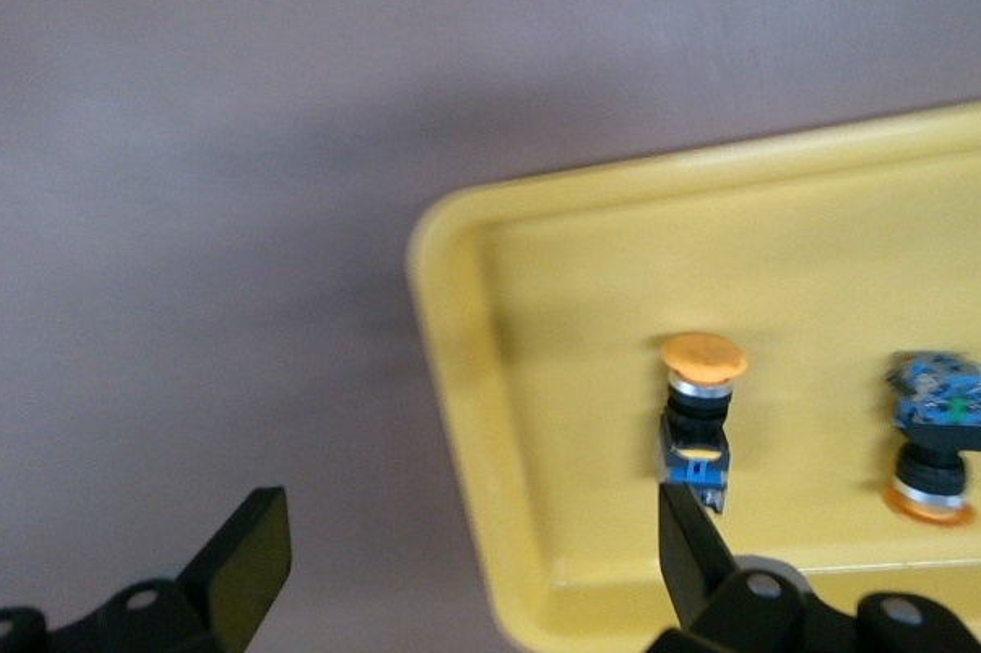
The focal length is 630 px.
Compared with the jaws, is the yellow tray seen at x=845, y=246 on the left or the right?
Right, as far as I can tell.

How much further along its pointing direction must the tool tip go to reach the level of the yellow tray?
13.0 centimeters forward.

What's the vertical misalignment between the gripper heading and the yellow tray, seen in the wrist cam?
Offset is 5.4 centimeters up.

